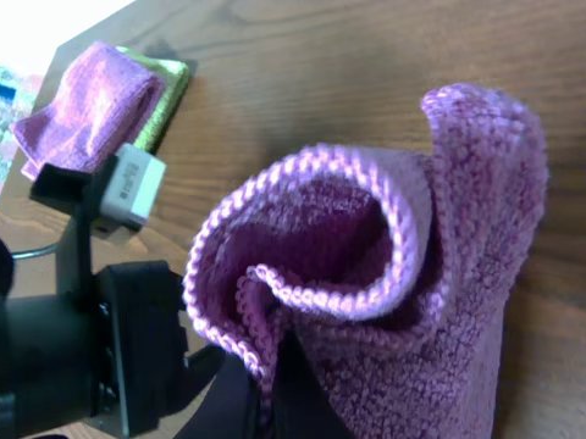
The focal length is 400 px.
(1) How much farther into the scene does the spot at (x=558, y=278) lie than the spot at (x=243, y=360), in centimetres? Roughly is fine. Leave out the unit.
Solution: 10
(2) From where the camera is, is the spot at (x=309, y=71) the more distant one compared to the spot at (x=154, y=111)?
Solution: no
(3) The spot at (x=16, y=173) or the spot at (x=170, y=123): which one is nearer the camera?
Solution: spot at (x=170, y=123)
(4) How far into the scene is the spot at (x=258, y=154), counting from the camera, in centimetres? Roughly is fine. Leave out the unit.
Solution: 30
(5) What's the 3D distance the spot at (x=309, y=71) to the spot at (x=170, y=123), in centimetres? Roughly is fine. Leave out the unit.
Solution: 16
